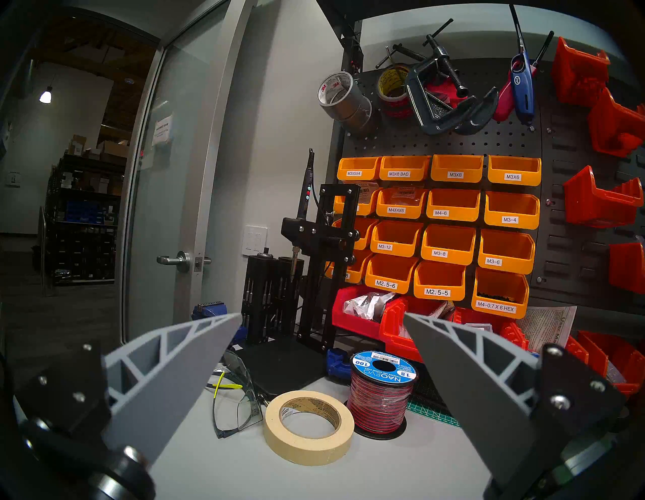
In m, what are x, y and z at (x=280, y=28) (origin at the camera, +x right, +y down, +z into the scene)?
(-0.184, -0.975, 0.922)

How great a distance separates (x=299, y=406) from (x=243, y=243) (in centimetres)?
74.1

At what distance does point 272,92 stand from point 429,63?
71.4cm

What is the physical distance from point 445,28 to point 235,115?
0.87 m

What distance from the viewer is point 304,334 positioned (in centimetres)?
53.7

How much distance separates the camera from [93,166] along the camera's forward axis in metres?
2.94

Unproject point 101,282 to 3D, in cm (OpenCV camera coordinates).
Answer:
(-310.8, 44.6, 298.2)

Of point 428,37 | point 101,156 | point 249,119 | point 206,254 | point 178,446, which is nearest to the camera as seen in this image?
point 178,446

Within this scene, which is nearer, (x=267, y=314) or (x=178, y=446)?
(x=178, y=446)

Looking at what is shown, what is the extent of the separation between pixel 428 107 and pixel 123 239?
1763mm

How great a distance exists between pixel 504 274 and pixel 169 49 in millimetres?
2129

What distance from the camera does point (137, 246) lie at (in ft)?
4.41

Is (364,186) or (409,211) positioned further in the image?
(364,186)

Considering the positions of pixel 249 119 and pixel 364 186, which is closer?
pixel 364 186

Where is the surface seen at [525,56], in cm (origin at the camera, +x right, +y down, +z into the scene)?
(36.0, -34.4, 31.8)

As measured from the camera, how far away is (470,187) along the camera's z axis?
0.45m

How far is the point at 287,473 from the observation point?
0.745ft

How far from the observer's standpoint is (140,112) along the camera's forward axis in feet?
4.48

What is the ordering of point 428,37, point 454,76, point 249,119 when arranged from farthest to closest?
point 249,119 > point 428,37 > point 454,76

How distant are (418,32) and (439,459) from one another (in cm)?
99.8

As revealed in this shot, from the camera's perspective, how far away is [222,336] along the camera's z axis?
9.3 centimetres

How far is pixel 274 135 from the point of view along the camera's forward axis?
90.5cm

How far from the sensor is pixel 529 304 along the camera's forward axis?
42.3 centimetres
